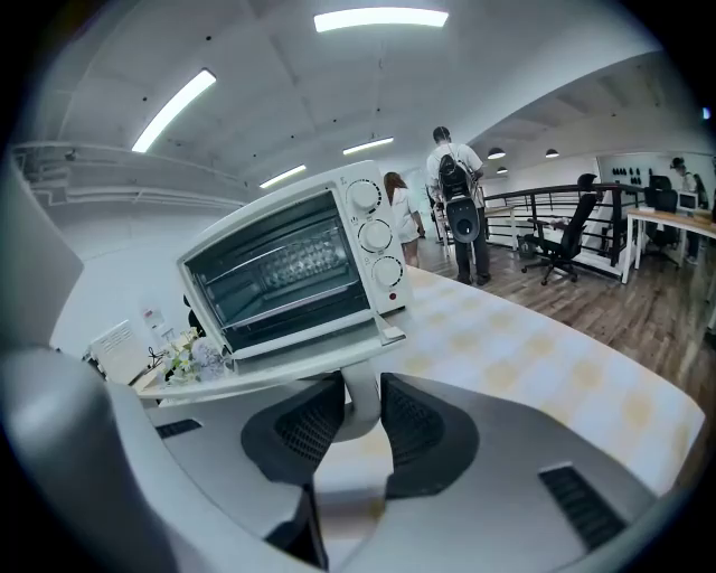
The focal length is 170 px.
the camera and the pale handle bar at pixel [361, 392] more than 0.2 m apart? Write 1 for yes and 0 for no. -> 0
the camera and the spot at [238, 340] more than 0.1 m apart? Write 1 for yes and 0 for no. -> 1
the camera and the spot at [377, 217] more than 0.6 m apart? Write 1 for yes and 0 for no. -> 0
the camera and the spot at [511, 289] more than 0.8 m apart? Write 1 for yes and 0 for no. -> 1
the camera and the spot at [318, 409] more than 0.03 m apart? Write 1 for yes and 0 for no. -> 1
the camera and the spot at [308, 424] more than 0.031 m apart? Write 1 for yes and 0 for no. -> 1
